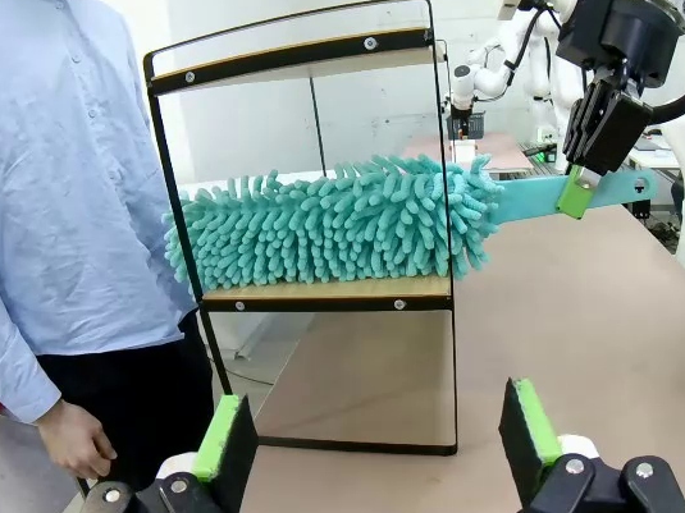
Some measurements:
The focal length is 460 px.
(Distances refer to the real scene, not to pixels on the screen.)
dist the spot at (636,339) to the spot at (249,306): 454 millimetres
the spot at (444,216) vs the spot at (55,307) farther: the spot at (55,307)
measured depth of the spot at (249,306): 360 millimetres
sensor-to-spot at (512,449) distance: 117 millimetres
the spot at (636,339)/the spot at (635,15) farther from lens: the spot at (636,339)
